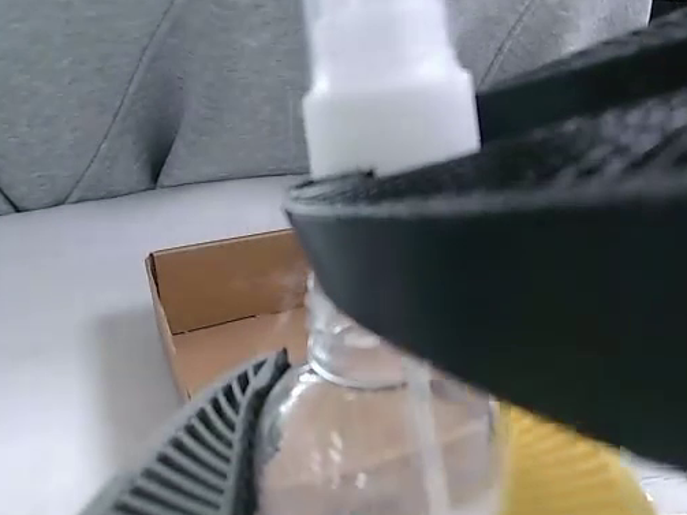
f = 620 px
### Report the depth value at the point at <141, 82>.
414 mm

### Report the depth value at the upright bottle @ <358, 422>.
94 mm

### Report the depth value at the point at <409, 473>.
93 mm

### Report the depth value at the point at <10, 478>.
268 mm

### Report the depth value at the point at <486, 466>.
96 mm

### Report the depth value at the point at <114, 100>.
422 mm

